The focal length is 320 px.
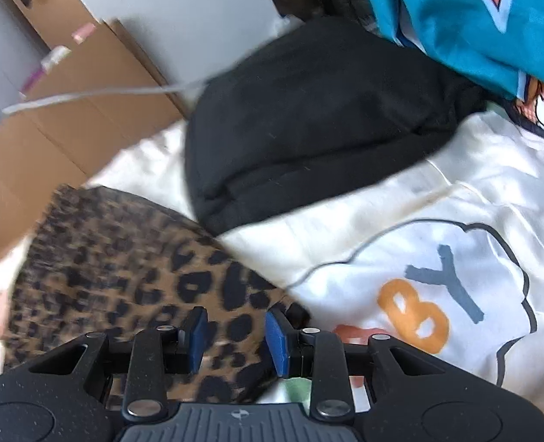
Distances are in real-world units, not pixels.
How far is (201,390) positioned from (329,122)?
203mm

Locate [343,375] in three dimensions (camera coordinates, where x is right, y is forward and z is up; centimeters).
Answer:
(1.8, 6.9, -3.6)

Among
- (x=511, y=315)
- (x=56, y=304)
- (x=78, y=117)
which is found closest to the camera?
(x=511, y=315)

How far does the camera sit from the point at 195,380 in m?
0.165

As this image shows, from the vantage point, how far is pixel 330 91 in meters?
0.260

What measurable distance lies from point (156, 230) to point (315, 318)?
151mm

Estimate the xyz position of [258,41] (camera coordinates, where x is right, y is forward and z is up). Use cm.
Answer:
(-1.5, 42.4, 26.6)

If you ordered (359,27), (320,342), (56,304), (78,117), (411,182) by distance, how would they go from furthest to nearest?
1. (78,117)
2. (359,27)
3. (56,304)
4. (411,182)
5. (320,342)

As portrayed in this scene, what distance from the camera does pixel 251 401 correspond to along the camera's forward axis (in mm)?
150

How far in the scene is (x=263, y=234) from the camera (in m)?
0.228

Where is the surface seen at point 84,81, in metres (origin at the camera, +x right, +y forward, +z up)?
(-0.274, 0.391, 0.215)

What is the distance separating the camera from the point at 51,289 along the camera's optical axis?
0.881ft

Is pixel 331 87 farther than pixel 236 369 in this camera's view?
Yes

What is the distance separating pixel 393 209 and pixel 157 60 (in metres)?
0.399

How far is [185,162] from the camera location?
323 millimetres

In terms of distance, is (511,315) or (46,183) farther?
(46,183)

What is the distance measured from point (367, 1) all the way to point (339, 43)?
1.021 ft

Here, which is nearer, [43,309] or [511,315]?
[511,315]

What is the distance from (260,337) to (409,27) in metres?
0.310

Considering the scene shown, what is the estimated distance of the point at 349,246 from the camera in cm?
19.5

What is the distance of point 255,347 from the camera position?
0.160 m

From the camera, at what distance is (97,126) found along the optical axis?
45.3 centimetres

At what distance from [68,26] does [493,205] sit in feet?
2.870
